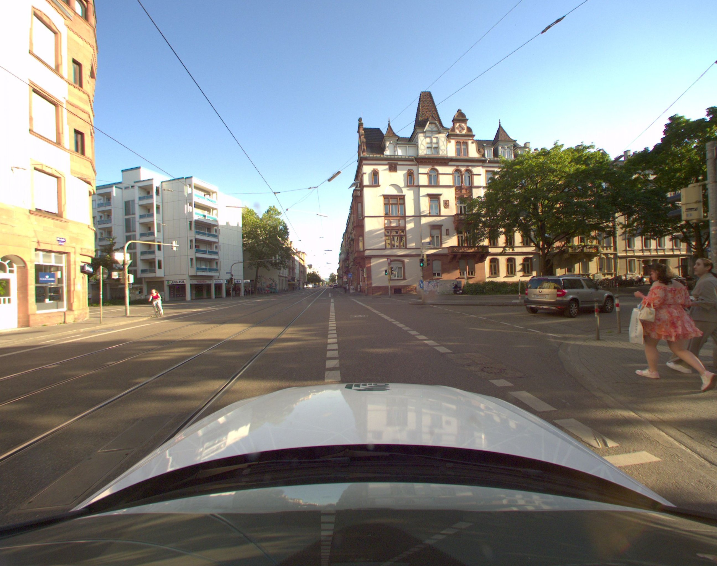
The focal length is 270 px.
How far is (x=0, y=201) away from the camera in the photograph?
420 inches

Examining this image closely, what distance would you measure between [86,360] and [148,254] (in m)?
45.2

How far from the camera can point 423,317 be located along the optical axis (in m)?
11.2

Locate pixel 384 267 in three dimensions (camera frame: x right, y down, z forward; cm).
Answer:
(265, -177, 3336)

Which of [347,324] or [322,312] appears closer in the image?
[347,324]

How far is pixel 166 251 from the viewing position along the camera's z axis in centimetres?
4086

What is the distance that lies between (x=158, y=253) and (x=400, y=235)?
3628cm

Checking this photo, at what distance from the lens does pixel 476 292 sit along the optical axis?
88.4ft

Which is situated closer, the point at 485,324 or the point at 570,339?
the point at 570,339

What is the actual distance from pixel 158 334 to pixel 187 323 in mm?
3041

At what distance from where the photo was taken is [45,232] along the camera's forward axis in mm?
12322

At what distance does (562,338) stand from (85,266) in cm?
2123

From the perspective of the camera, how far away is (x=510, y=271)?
1403 inches

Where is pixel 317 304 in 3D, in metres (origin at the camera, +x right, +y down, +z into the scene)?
(-3.51, 1.79, 20.62)

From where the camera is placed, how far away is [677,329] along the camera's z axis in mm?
3662

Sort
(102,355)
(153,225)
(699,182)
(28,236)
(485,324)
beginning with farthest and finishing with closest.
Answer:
(153,225)
(28,236)
(485,324)
(102,355)
(699,182)

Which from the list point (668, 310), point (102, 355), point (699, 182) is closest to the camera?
point (668, 310)

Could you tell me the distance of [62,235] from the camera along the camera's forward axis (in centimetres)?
1310

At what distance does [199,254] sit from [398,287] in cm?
3044

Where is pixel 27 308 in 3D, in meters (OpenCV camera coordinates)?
(-14.54, 1.18, 11.62)

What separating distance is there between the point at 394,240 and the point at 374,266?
4.29 meters

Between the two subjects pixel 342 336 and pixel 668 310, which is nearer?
pixel 668 310

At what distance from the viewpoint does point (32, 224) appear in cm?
1182
